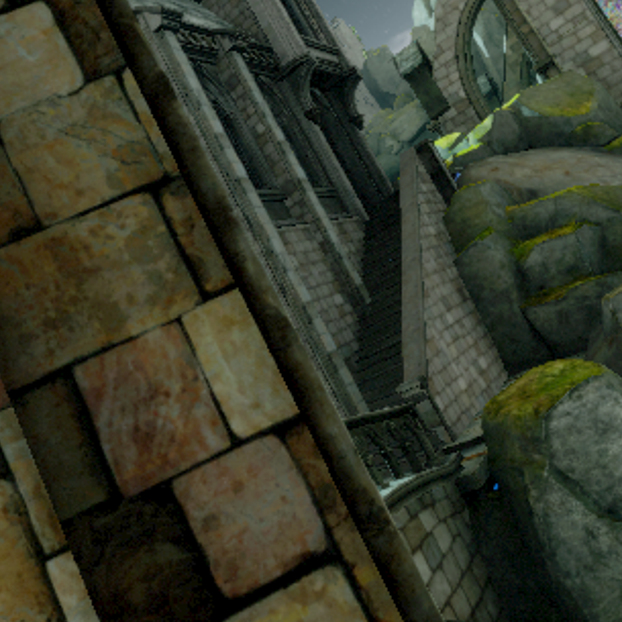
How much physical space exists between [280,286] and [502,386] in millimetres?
6236

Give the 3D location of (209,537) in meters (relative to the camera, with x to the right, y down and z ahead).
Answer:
(-0.33, 0.70, 2.07)

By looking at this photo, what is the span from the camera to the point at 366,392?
16198mm

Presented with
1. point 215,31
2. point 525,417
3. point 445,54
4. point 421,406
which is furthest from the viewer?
point 445,54

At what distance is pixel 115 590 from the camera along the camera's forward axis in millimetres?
1983

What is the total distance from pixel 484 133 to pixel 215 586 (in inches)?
917

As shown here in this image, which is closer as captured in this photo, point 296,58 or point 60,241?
point 60,241

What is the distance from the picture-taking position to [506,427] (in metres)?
11.6

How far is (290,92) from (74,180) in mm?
21071

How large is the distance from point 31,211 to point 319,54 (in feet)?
75.6

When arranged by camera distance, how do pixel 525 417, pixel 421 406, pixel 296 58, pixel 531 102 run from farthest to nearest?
pixel 531 102 → pixel 296 58 → pixel 421 406 → pixel 525 417

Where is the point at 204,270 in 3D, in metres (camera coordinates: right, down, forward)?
(-0.37, -0.15, 2.22)

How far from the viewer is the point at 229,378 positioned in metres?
2.17

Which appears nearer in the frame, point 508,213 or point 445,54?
point 508,213

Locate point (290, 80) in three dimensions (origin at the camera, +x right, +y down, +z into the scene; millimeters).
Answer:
(-784, -7909, 21926)

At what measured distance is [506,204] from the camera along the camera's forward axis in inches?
784

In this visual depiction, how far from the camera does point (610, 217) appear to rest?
60.1ft

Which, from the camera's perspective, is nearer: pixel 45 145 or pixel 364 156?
pixel 45 145

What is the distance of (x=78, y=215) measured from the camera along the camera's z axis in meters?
2.15

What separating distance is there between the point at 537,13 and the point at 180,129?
28.1 m

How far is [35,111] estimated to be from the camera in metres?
2.17

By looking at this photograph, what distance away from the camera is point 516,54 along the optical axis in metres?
37.9

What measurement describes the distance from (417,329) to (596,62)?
54.8 ft
